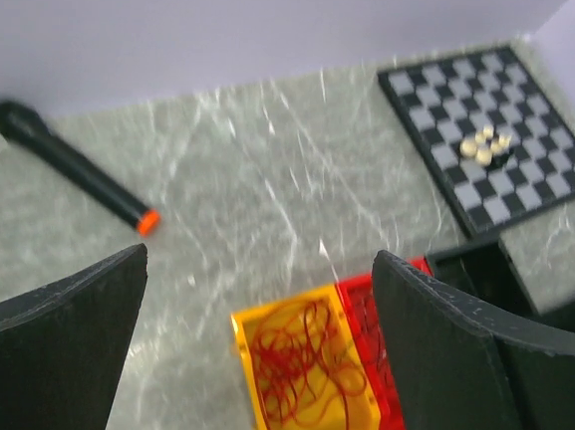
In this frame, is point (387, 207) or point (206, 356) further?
point (387, 207)

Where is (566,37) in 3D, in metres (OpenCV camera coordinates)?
(0.548, -0.350, 0.774)

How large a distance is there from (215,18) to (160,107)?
149mm

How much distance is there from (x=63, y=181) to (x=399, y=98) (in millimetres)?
513

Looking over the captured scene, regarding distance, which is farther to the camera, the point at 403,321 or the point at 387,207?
the point at 387,207

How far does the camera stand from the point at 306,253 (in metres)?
0.524

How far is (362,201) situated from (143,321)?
336mm

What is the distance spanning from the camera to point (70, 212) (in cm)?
46.9

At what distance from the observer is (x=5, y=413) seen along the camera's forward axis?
0.234ft

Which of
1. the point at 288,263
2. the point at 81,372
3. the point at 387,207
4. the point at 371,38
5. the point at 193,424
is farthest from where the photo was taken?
the point at 371,38

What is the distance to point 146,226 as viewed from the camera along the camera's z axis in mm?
456

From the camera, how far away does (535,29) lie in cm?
81.0

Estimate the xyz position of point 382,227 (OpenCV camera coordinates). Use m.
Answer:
(0.136, 0.018, 0.565)

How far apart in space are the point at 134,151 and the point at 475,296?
1.685 ft

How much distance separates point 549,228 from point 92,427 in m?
0.716

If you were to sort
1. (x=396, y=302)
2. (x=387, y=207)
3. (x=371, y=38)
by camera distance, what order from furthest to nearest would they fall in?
(x=371, y=38), (x=387, y=207), (x=396, y=302)

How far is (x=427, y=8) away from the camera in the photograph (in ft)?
2.017

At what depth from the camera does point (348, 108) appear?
0.631m

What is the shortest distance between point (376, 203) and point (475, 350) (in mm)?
515

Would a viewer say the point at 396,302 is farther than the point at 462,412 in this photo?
Yes

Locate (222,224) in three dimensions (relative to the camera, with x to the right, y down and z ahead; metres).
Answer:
(-0.085, 0.012, 0.510)

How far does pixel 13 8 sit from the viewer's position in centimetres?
37.0

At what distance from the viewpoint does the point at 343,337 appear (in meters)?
0.415
